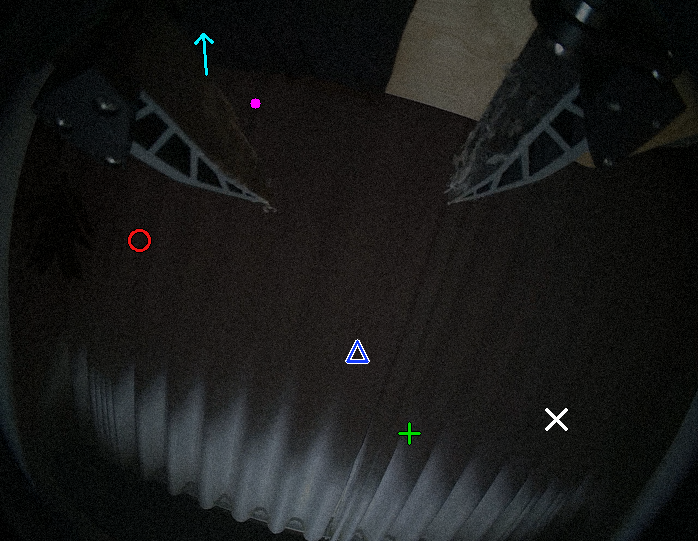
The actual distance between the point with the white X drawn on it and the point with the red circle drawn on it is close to 223.2 cm.
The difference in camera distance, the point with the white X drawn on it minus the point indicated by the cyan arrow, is 78.8 cm.
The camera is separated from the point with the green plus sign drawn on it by 118.8 cm.
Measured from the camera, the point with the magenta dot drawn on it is 110.3 cm away.
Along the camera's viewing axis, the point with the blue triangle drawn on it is 118.5 cm out.
